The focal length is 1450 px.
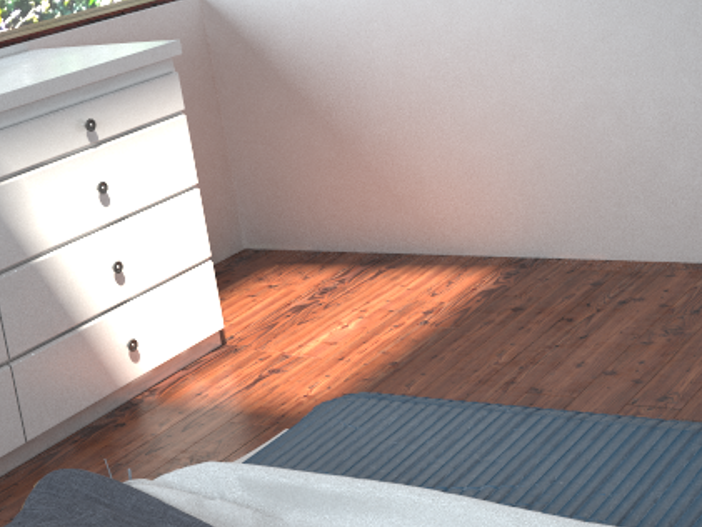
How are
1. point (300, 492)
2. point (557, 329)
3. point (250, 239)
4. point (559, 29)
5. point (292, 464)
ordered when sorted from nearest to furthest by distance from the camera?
point (300, 492), point (292, 464), point (557, 329), point (559, 29), point (250, 239)

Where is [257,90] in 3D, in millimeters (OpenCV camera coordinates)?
(-316, -584, 4912)

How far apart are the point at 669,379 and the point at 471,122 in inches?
51.5

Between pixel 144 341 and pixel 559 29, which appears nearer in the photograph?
pixel 144 341

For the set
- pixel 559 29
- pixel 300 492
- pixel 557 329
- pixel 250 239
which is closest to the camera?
pixel 300 492

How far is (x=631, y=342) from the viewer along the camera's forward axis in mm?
3705

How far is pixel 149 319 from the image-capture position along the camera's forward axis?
394 cm

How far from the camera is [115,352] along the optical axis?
3.84 metres

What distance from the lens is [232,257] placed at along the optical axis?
509 centimetres

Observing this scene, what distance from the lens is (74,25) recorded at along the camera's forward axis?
4.49m

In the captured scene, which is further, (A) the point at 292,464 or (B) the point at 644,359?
(B) the point at 644,359

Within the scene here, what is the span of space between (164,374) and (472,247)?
112cm

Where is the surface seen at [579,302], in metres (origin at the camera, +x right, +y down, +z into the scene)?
(0.63, 0.11, 4.05)

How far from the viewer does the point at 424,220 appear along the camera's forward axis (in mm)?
4703

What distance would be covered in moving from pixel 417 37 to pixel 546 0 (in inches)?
18.6

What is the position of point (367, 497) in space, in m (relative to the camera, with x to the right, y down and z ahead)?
(0.03, 0.34, 2.23)

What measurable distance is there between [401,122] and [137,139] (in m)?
1.05

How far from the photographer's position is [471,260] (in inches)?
181

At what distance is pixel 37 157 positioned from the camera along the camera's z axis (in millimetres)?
3585

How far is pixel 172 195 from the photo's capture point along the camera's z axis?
13.2 feet

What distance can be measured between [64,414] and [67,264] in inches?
14.4

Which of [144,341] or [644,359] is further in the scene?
[144,341]

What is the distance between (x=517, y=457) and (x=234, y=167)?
2.77 meters
